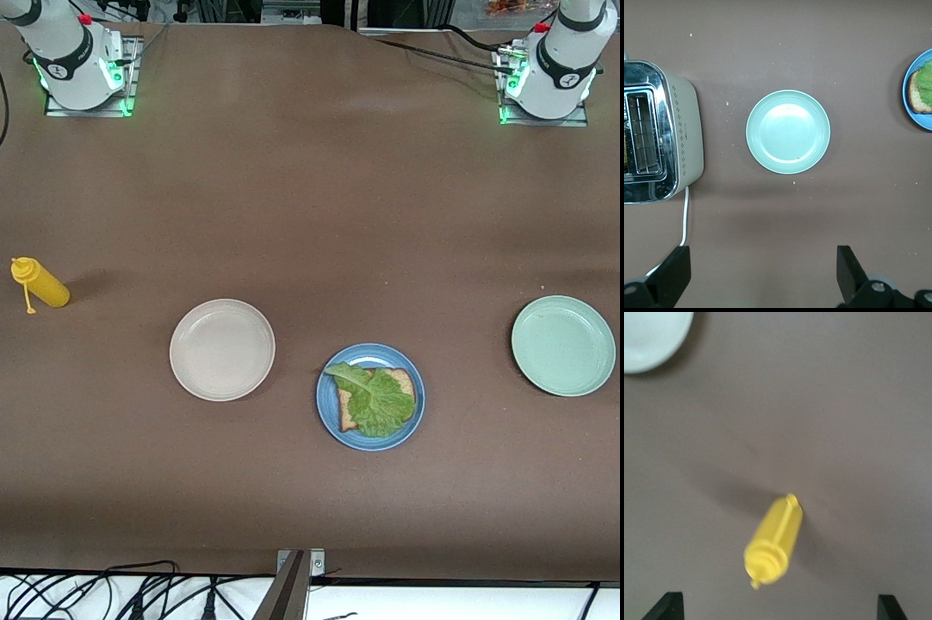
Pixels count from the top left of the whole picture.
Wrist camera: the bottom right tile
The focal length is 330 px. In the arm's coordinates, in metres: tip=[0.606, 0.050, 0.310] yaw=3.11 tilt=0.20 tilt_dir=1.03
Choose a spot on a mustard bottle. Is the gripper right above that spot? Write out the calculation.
Mustard bottle: pixel (773, 542)
Going straight down, the gripper lands at: (816, 460)
Error right in the image ≈ -0.040 m
Error up in the image ≈ -0.062 m
Image right, in the arm's axes = (cos(yaw), sin(yaw)) = (cos(3.11), sin(3.11)) = (-1.000, 0.032)
Image up, in the arm's axes = (-sin(yaw), cos(yaw)) = (-0.032, -1.000)
Move = error right · image right + error up · image up = -0.040 · (-1.000, 0.032) + (-0.062) · (-0.032, -1.000) = (0.042, 0.061) m
Target = tip + move = (0.606, 0.050) + (0.042, 0.061) = (0.648, 0.111) m
Length of the move = √(0.042² + 0.061²) = 0.074 m
Lined up (within 0.02 m)? 0.074 ≥ 0.02, so no
